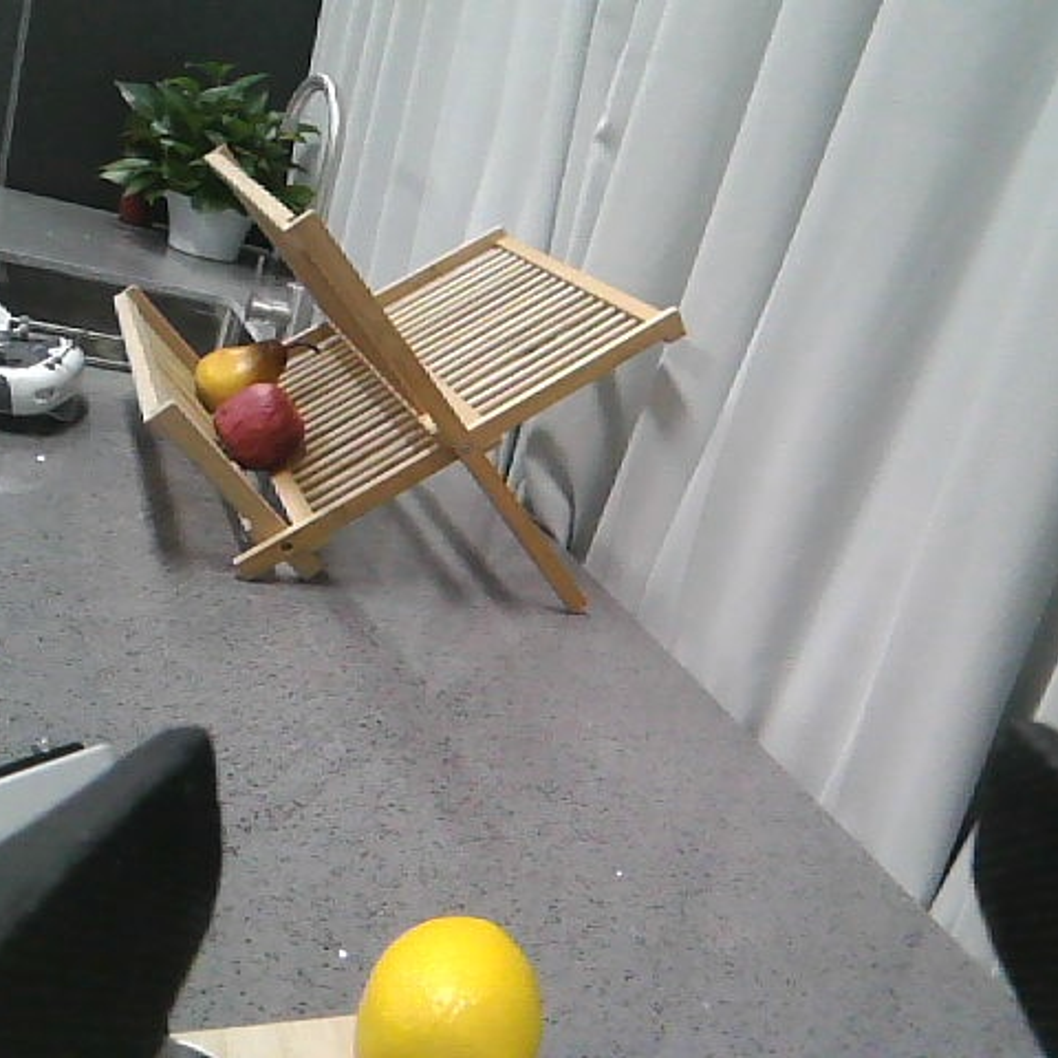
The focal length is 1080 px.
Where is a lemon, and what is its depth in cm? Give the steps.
Pixel: (450, 992)
Opposite edges: (366, 987), (536, 987)
Size in pixels = 536 - 366 = 170 px
Physical size ~ 5.9 cm
Distance from the camera = focal length * physical size / size in pixels = 1080 * 5.9 / 170 = 37.5 cm
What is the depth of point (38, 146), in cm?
218.2
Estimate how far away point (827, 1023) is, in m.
0.536
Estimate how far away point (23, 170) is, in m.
2.191
